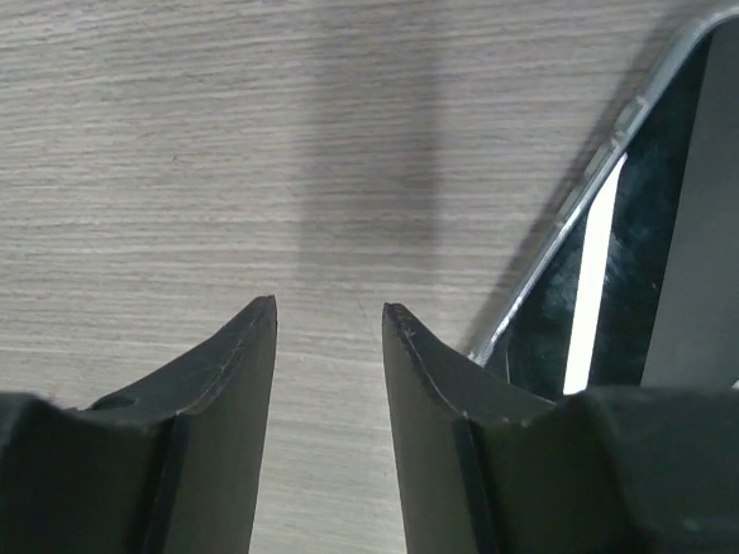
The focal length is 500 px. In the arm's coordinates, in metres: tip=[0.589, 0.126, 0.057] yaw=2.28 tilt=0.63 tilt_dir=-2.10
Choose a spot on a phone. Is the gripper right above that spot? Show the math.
Phone: pixel (625, 300)
Where the gripper would land: (348, 274)
Offset right in the image: about 0.091 m
Offset up in the image: about 0.001 m
Image right, in the arm's axes = (cos(yaw), sin(yaw)) = (cos(2.28), sin(2.28)) = (-0.651, 0.759)
Image up, in the arm's axes = (-sin(yaw), cos(yaw)) = (-0.759, -0.651)
Move = offset right * image right + offset up * image up = 0.091 * (-0.651, 0.759) + 0.001 * (-0.759, -0.651) = (-0.060, 0.068) m
Goal = tip + move = (0.589, 0.126) + (-0.060, 0.068) = (0.529, 0.194) m
Length of the move = sqrt((-0.060)^2 + 0.068^2) = 0.091 m
Lined up (within 0.02 m)? 0.091 >= 0.02, so no
